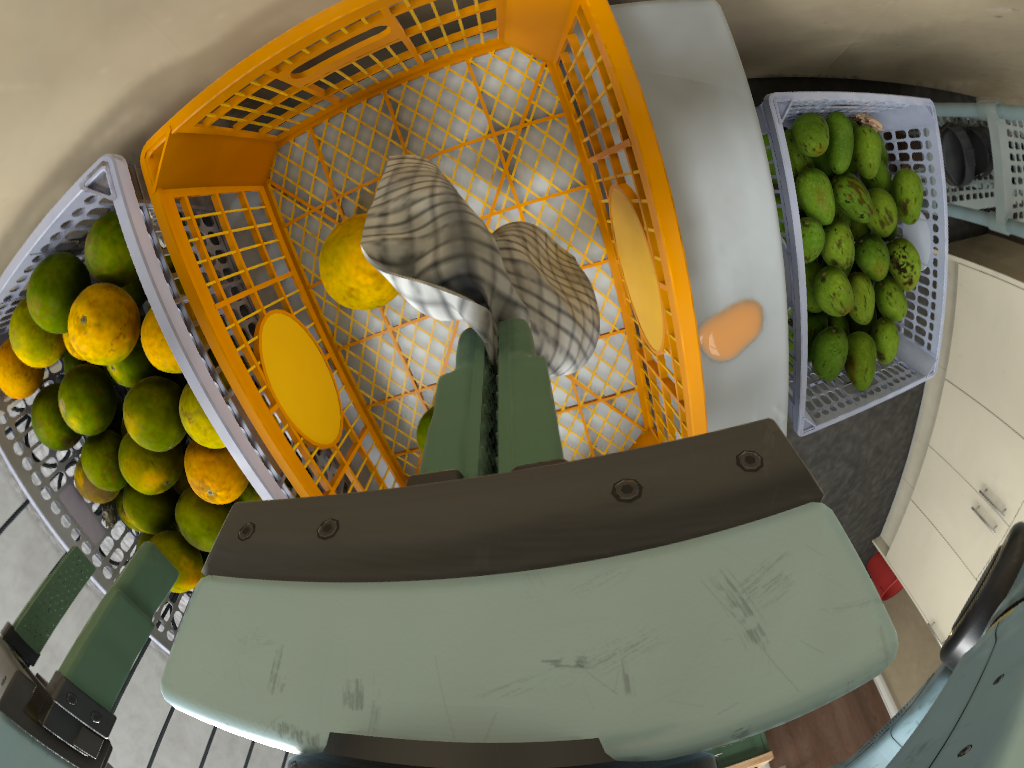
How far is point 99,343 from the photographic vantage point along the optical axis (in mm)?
187

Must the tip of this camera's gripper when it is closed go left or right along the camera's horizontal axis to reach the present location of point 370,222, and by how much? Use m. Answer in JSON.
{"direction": "left", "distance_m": 0.055}

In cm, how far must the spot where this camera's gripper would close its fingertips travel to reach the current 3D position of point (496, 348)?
1.9

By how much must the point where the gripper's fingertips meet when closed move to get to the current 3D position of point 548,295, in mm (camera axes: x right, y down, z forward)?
(22, -27, 38)

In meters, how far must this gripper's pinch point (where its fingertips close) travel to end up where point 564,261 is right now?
0.118

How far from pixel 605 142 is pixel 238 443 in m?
0.304

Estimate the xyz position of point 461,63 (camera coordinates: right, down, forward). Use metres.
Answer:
(-0.039, -0.245, 0.246)

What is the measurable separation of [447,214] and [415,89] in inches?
7.86

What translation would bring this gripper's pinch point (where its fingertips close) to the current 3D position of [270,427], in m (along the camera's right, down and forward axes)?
(-0.162, 0.044, 0.098)

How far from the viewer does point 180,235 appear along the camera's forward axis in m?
0.190

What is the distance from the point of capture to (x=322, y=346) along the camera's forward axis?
35.2 cm

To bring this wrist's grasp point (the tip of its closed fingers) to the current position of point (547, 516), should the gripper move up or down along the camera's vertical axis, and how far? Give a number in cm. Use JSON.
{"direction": "down", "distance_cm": 3.4}

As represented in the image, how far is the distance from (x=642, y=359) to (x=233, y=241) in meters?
0.334

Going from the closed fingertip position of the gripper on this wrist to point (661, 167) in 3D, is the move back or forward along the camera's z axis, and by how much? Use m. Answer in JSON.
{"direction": "forward", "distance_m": 0.021}

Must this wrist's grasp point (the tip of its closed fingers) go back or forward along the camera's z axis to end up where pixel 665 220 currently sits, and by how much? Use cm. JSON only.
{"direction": "forward", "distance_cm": 3.3}

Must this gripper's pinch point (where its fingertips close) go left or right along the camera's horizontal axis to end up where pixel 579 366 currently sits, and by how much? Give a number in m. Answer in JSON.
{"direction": "right", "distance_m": 0.041}

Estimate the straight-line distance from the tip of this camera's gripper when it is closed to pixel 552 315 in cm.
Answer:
4.6

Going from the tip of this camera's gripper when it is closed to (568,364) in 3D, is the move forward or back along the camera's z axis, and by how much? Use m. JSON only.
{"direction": "forward", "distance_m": 0.049}

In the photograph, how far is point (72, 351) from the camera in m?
0.214

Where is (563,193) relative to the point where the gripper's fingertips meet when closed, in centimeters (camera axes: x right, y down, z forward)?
(4.4, -13.1, 13.7)
